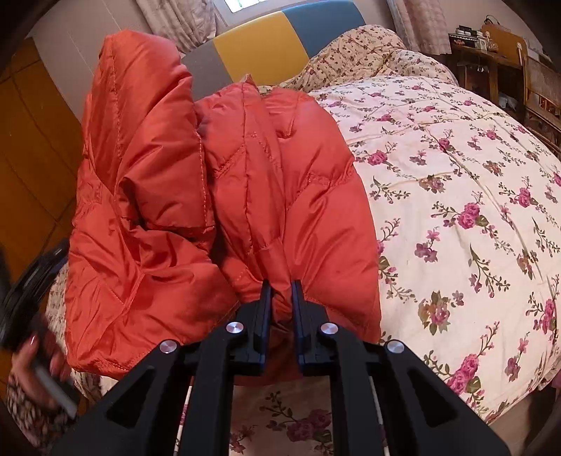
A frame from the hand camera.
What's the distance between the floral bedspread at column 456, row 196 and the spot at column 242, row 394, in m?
Around 0.241 metres.
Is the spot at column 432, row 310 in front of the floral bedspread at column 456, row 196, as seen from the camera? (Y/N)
Y.
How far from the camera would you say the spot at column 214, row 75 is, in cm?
Around 80.1 centimetres.
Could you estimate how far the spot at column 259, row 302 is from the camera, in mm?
Around 94 millimetres.
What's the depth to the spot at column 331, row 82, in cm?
Around 79.8 centimetres.
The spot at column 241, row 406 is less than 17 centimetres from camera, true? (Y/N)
Y.
